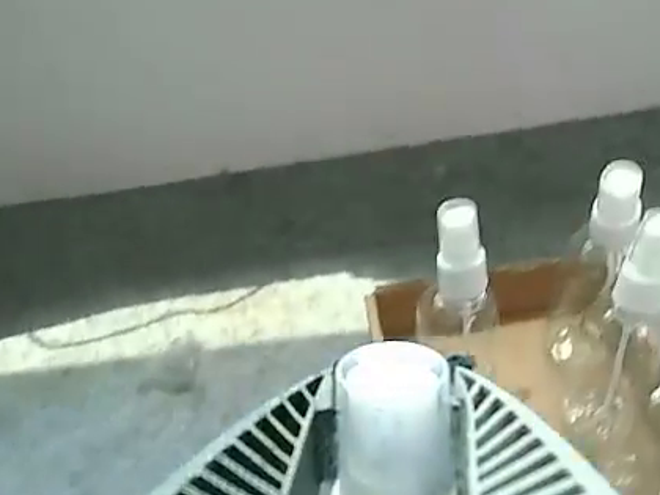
(1) Depth of the point at (x=514, y=189) from the viewer, in centimetres?
Solution: Its depth is about 51.1 centimeters.
(2) Camera-to-point at (x=525, y=316) range, in centimetres?
Solution: Roughly 43.6 centimeters.
(3) Judging from the image, how far is the point at (x=120, y=44) from the point at (x=514, y=189), in centimetres?
Solution: About 28.2 centimeters.
(4) Let me know whether the point at (x=161, y=266) is farther from the camera than 20 centimeters.
Solution: yep
(5) the depth at the point at (x=434, y=54), in centimetres?
Solution: I'd estimate 49.4 centimeters.
(6) Depth of the point at (x=36, y=272) from the viewer, in centimetres?
Solution: About 49.7 centimeters from the camera.
